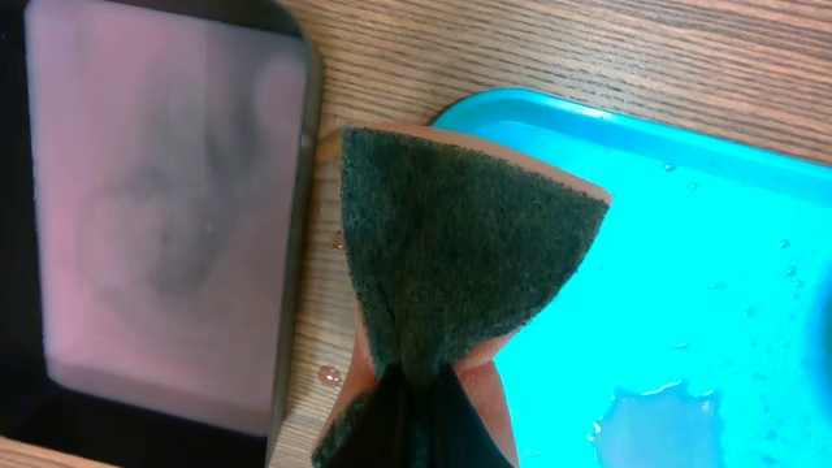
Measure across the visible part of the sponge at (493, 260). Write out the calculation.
Physical size ~ 5.3 cm
Endpoints: (347, 260), (580, 260)
Size in the image = 580 - 347 = 233 px
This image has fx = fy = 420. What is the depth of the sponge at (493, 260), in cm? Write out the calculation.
Distance = focal length * physical size / size in the image = 420 * 5.3 / 233 = 9.6 cm
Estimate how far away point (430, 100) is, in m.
0.221
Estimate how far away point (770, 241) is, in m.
0.215
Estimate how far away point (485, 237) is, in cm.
9.1
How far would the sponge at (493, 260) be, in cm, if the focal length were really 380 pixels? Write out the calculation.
Distance = focal length * physical size / size in the image = 380 * 5.3 / 233 = 8.6 cm
